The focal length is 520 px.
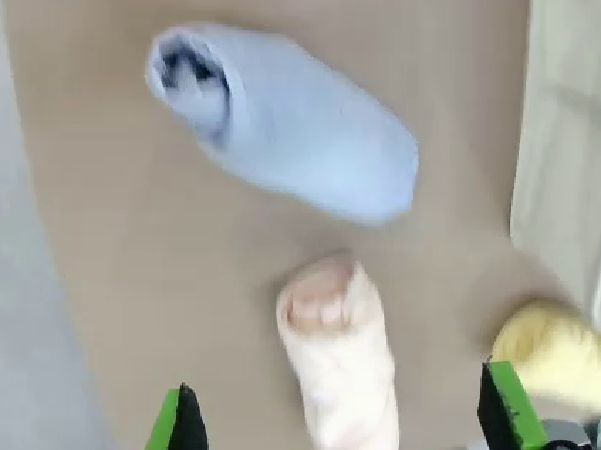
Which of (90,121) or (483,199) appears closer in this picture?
(90,121)

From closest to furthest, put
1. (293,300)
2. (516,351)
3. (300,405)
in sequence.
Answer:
(293,300) < (516,351) < (300,405)

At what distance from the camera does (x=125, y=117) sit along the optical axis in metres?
0.36

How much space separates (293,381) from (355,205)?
239mm

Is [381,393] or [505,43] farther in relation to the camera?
[381,393]

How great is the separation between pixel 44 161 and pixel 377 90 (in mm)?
265

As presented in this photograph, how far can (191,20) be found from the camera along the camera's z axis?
34.0 cm

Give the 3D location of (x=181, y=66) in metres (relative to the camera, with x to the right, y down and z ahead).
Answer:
(-0.043, -0.058, 0.179)

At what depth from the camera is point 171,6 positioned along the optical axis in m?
0.33

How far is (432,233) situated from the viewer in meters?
0.44

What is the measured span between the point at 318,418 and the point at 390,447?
87 millimetres

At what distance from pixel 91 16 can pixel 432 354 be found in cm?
44.0

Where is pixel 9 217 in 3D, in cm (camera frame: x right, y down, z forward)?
(-82.8, -2.5, 130.9)

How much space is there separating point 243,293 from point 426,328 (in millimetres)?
185

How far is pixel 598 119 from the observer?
0.30 meters

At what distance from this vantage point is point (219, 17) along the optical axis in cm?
34.2

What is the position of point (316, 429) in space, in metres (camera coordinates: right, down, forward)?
(0.015, 0.188, 0.450)

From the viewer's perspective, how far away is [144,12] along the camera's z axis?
1.088ft

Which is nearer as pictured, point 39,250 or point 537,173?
point 537,173

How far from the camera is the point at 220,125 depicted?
19.4 centimetres

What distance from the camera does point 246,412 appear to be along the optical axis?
1.691 feet

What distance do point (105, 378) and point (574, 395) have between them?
1.587 feet

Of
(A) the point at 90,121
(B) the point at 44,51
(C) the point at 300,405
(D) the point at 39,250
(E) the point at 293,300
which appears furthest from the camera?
(D) the point at 39,250
